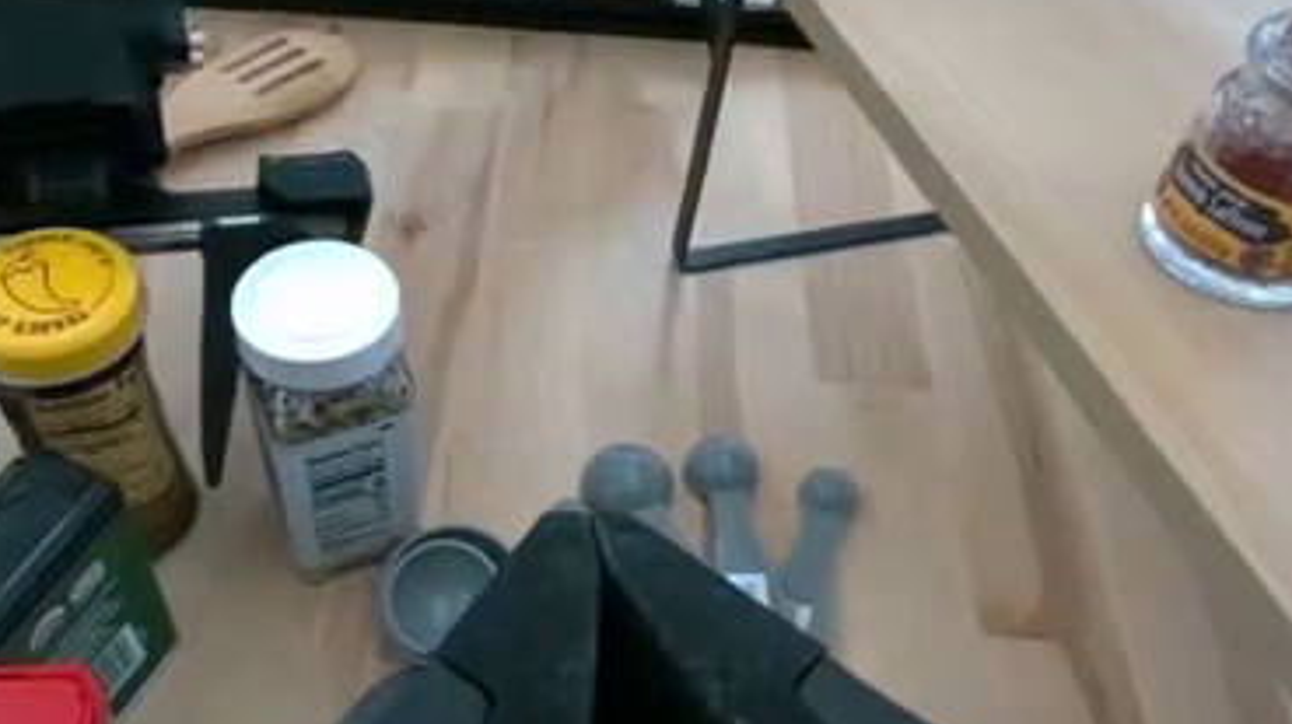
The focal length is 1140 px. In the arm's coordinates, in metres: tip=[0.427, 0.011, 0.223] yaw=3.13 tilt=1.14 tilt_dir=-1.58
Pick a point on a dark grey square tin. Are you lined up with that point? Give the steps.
Dark grey square tin: pixel (29, 585)
Spot straight below the gripper: below the image
Gap right in the image ≈ -0.120 m
Gap up in the image ≈ 0.097 m
Image right, in the arm's axes = (cos(yaw), sin(yaw)) = (cos(3.13), sin(3.13)) = (-1.000, 0.012)
Image up, in the arm's axes = (-sin(yaw), cos(yaw)) = (-0.012, -1.000)
Move = gap right * image right + gap up * image up = -0.120 * (-1.000, 0.012) + 0.097 * (-0.012, -1.000) = (0.119, -0.098) m
Target = tip + move = (0.427, 0.011) + (0.119, -0.098) = (0.546, -0.087) m
Distance to move = sqrt(0.119^2 + (-0.098)^2) = 0.154 m
Lined up (within 0.02 m)? 0.154 >= 0.02, so no
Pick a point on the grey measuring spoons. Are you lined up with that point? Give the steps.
Grey measuring spoons: pixel (719, 498)
Spot straight below the gripper: below the image
Gap right in the image ≈ 0.070 m
Gap up in the image ≈ 0.179 m
Image right, in the arm's axes = (cos(yaw), sin(yaw)) = (cos(3.13), sin(3.13)) = (-1.000, 0.012)
Image up, in the arm's axes = (-sin(yaw), cos(yaw)) = (-0.012, -1.000)
Move = gap right * image right + gap up * image up = 0.070 * (-1.000, 0.012) + 0.179 * (-0.012, -1.000) = (-0.072, -0.178) m
Target = tip + move = (0.427, 0.011) + (-0.072, -0.178) = (0.355, -0.167) m
Distance to move = sqrt((-0.072)^2 + (-0.178)^2) = 0.192 m
Lined up (within 0.02 m)? 0.192 >= 0.02, so no
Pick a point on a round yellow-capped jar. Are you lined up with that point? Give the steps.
Round yellow-capped jar: pixel (75, 368)
Spot straight below the gripper: below the image
Gap right in the image ≈ -0.115 m
Gap up in the image ≈ 0.145 m
Image right, in the arm's axes = (cos(yaw), sin(yaw)) = (cos(3.13), sin(3.13)) = (-1.000, 0.012)
Image up, in the arm's axes = (-sin(yaw), cos(yaw)) = (-0.012, -1.000)
Move = gap right * image right + gap up * image up = -0.115 * (-1.000, 0.012) + 0.145 * (-0.012, -1.000) = (0.113, -0.146) m
Target = tip + move = (0.427, 0.011) + (0.113, -0.146) = (0.540, -0.135) m
Distance to move = sqrt(0.113^2 + (-0.146)^2) = 0.185 m
Lined up (within 0.02 m)? 0.185 >= 0.02, so no
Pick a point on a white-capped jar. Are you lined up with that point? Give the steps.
White-capped jar: pixel (320, 393)
Spot straight below the gripper: below the image
Gap right in the image ≈ -0.053 m
Gap up in the image ≈ 0.147 m
Image right, in the arm's axes = (cos(yaw), sin(yaw)) = (cos(3.13), sin(3.13)) = (-1.000, 0.012)
Image up, in the arm's axes = (-sin(yaw), cos(yaw)) = (-0.012, -1.000)
Move = gap right * image right + gap up * image up = -0.053 * (-1.000, 0.012) + 0.147 * (-0.012, -1.000) = (0.051, -0.148) m
Target = tip + move = (0.427, 0.011) + (0.051, -0.148) = (0.478, -0.137) m
Distance to move = sqrt(0.051^2 + (-0.148)^2) = 0.157 m
Lined up (within 0.02 m)? 0.157 >= 0.02, so no
